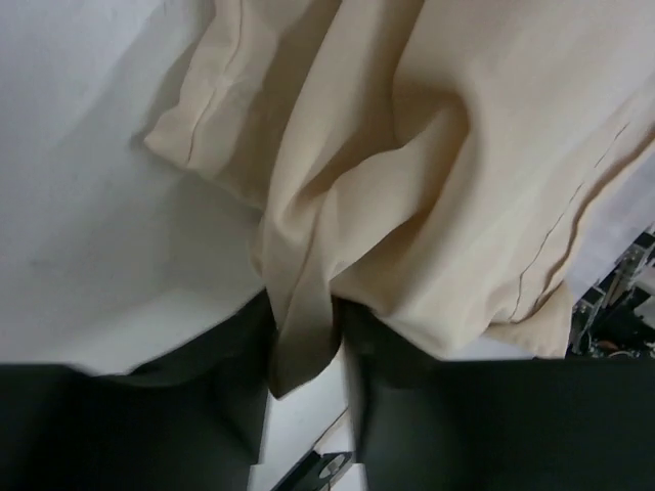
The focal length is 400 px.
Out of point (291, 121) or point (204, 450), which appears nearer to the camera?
point (204, 450)

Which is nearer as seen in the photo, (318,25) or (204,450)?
(204,450)

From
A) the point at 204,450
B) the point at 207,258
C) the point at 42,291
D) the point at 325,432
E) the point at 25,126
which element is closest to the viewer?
the point at 204,450

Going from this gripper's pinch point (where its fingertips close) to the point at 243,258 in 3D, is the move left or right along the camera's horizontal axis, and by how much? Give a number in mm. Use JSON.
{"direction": "left", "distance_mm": 26}

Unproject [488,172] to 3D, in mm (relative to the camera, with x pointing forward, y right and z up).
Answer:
(112, 48, 22)

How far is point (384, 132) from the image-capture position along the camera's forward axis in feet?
0.381

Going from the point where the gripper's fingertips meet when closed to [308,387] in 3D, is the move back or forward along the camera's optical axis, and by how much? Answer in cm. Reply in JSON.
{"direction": "forward", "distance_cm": 12.4}

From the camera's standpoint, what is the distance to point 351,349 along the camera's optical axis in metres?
0.105

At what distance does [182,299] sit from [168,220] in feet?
0.122

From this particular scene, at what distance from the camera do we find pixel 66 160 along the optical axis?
10.0 cm

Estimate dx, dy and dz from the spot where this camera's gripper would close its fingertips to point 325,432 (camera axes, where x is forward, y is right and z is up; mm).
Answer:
(189, 10, -138)

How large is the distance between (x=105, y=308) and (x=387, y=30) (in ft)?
0.400

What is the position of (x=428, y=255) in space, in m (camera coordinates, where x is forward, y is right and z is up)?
(0.114, 0.031, -0.001)

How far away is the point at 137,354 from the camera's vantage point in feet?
0.507

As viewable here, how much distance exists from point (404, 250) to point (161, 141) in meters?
0.076

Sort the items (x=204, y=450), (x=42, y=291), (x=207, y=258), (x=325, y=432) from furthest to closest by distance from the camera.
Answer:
(x=325, y=432)
(x=207, y=258)
(x=42, y=291)
(x=204, y=450)

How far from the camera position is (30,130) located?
0.303 feet

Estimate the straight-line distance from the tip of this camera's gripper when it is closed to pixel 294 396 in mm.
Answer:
144

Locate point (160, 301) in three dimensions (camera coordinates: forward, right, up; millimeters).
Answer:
(146, -59, -18)

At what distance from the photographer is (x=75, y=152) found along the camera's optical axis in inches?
3.97

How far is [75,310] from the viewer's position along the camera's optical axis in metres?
0.126

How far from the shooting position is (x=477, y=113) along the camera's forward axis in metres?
0.107

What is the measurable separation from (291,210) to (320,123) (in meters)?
0.024

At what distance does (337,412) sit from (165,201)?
264 mm

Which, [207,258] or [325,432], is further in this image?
[325,432]

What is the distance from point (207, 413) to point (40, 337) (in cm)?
9.0

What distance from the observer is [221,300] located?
166mm
